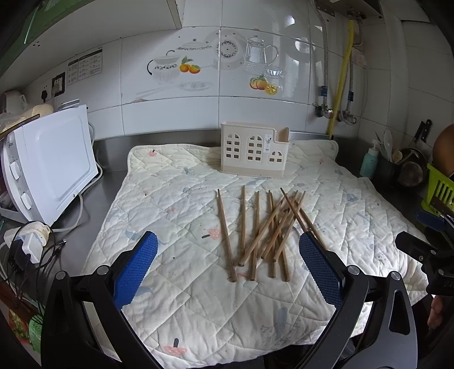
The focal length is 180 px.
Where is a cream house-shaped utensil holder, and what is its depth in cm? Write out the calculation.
Pixel: (254, 150)
Edges: (221, 146), (287, 153)
Span in the image = √((287 − 221)² + (153 − 146)²) = 66 px
Physical span ≈ 18.6 cm
Depth = focal length × physical span ÷ span in the image = 180 × 18.6 ÷ 66 = 50.7 cm
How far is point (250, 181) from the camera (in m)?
0.475
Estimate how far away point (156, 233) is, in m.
0.285
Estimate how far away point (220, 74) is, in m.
0.473
